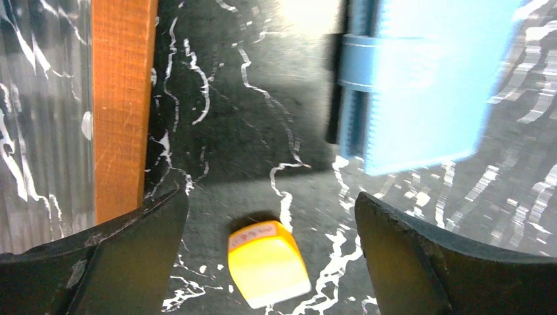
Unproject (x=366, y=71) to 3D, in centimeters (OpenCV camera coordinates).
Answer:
(3.9, -3.7, 11.7)

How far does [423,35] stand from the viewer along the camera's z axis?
4.43 inches

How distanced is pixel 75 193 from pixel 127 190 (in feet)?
0.16

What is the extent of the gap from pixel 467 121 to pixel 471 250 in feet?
0.31

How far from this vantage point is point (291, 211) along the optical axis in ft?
0.58

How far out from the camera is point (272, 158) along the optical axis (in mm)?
159

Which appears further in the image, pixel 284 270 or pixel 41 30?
pixel 284 270

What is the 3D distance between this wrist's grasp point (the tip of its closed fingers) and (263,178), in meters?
0.02

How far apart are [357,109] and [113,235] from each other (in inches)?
4.39

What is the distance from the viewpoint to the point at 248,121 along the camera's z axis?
5.79 inches

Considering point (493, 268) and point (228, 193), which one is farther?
point (228, 193)

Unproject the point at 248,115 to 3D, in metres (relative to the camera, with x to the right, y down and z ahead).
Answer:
(-0.013, -0.023, 0.145)

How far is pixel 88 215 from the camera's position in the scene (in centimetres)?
16.2

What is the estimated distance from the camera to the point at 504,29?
0.404 ft

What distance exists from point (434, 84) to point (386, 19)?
0.126 feet

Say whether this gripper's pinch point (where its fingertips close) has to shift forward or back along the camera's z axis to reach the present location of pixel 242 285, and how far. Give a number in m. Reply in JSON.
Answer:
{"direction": "forward", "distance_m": 0.023}

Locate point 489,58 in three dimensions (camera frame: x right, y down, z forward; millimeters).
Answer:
(98, -46, 127)

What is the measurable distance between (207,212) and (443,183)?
0.493 feet

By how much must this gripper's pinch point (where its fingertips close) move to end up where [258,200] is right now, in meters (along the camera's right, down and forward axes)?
(-0.007, 0.007, 0.022)

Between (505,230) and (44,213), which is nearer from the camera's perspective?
(44,213)

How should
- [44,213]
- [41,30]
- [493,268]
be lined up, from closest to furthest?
[493,268]
[41,30]
[44,213]

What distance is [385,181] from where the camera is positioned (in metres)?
0.17

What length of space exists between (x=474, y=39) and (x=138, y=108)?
0.14 meters

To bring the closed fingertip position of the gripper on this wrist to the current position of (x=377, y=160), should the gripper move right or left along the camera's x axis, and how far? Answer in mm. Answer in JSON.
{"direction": "right", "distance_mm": 52}

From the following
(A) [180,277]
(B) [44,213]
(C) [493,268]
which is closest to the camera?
(C) [493,268]

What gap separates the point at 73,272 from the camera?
0.07 meters

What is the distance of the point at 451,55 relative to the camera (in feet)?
0.39
